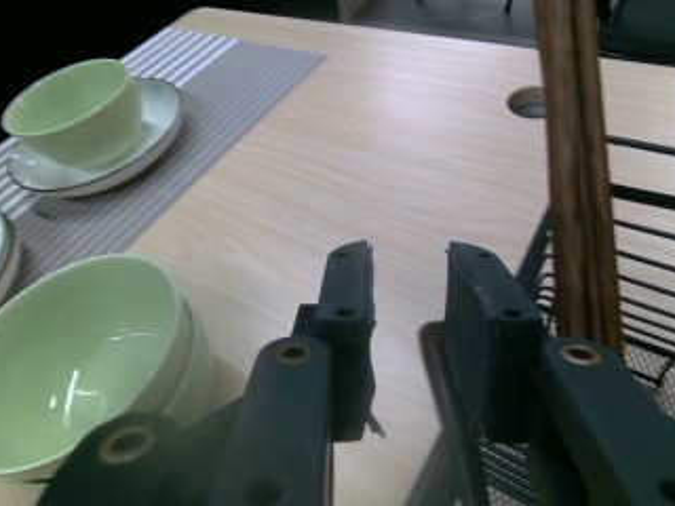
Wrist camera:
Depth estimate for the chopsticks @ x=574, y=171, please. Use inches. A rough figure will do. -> About 6 inches.
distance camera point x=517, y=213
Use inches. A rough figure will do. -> It's 13 inches away.
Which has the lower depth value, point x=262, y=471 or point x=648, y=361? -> Point x=262, y=471 is nearer the lens.
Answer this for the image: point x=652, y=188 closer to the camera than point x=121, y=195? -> yes
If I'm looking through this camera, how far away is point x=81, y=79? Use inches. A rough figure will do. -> It's roughly 19 inches from the lens.
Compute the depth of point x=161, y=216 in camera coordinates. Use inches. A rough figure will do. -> Around 17 inches.
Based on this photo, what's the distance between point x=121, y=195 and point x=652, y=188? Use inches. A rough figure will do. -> Somewhere around 18 inches.
